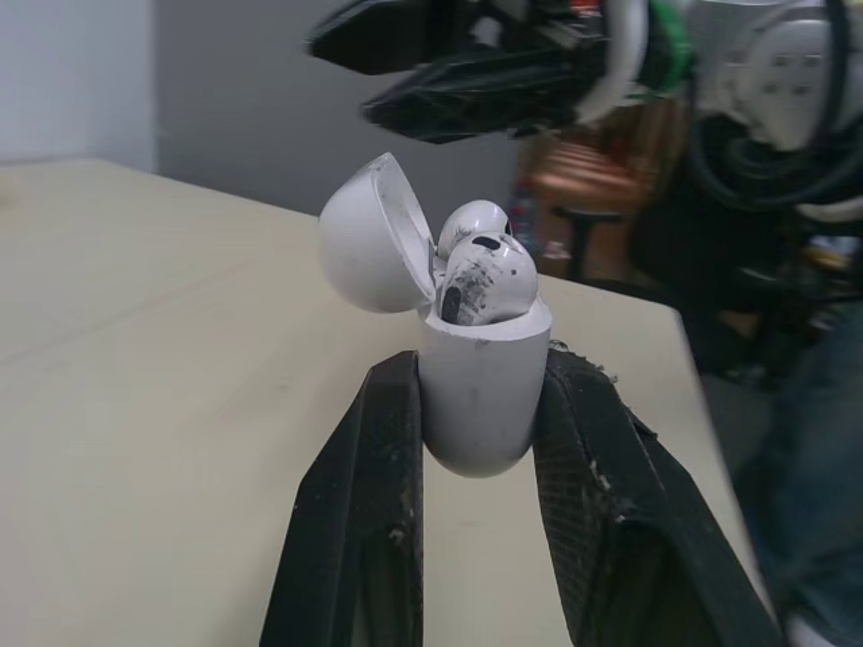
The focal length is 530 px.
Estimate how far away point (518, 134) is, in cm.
22.0
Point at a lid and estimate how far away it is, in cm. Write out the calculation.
Position in the image: (363, 237)
Edges: (348, 181), (401, 312)
Apparent span = √((401 - 348)² + (312 - 181)²) = 141 px
Physical span ≈ 2.1 cm
Depth = focal length · physical span / apparent span = 530 · 2.1 / 141 = 7.9 cm
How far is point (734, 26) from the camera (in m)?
0.227
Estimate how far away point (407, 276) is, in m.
0.073
